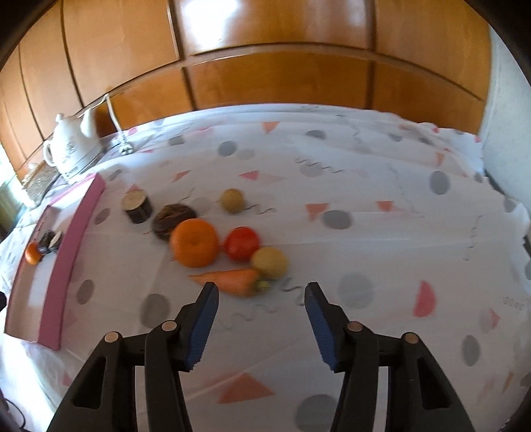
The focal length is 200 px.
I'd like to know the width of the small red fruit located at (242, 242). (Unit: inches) about 1.2 in
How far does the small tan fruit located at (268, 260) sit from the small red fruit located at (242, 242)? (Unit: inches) about 1.1 in
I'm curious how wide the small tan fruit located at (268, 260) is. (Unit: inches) about 1.1 in
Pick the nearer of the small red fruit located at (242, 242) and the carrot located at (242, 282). the carrot
